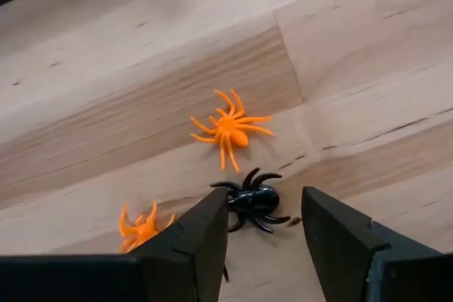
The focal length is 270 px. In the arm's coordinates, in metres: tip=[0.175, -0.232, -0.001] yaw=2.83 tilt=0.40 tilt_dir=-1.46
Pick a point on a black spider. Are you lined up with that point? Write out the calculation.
Black spider: pixel (253, 197)
Where the gripper would land: (270, 194)
Gap right in the image: about -0.008 m
Gap up in the image: about -0.002 m
Image right, in the arm's axes = (cos(yaw), sin(yaw)) = (cos(2.83), sin(2.83)) = (-0.952, 0.307)
Image up, in the arm's axes = (-sin(yaw), cos(yaw)) = (-0.307, -0.952)
Move = gap right * image right + gap up * image up = -0.008 * (-0.952, 0.307) + (-0.002) * (-0.307, -0.952) = (0.008, -0.001) m
New position = tip + move = (0.175, -0.232) + (0.008, -0.001) = (0.183, -0.233) m
Length of the move = sqrt(0.008^2 + (-0.001)^2) = 0.008 m
Lined up (within 0.02 m)? 0.008 < 0.02, so yes
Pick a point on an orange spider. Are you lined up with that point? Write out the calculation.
Orange spider: pixel (231, 125)
Where the gripper would land: (270, 194)
Gap right in the image: about -0.017 m
Gap up in the image: about 0.029 m
Image right, in the arm's axes = (cos(yaw), sin(yaw)) = (cos(2.83), sin(2.83)) = (-0.952, 0.307)
Image up, in the arm's axes = (-sin(yaw), cos(yaw)) = (-0.307, -0.952)
Move = gap right * image right + gap up * image up = -0.017 * (-0.952, 0.307) + 0.029 * (-0.307, -0.952) = (0.007, -0.033) m
New position = tip + move = (0.175, -0.232) + (0.007, -0.033) = (0.182, -0.265) m
Length of the move = sqrt(0.007^2 + (-0.033)^2) = 0.034 m
Lined up (within 0.02 m)? 0.034 >= 0.02, so no
